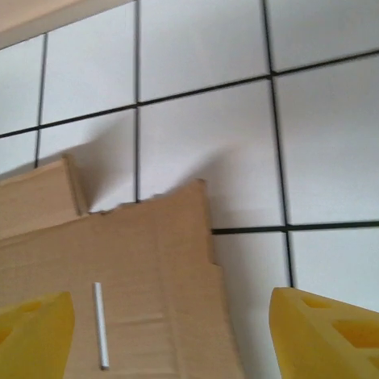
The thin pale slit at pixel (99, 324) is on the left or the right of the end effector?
My answer: left.

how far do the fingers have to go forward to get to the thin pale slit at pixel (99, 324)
The thin pale slit at pixel (99, 324): 90 mm.

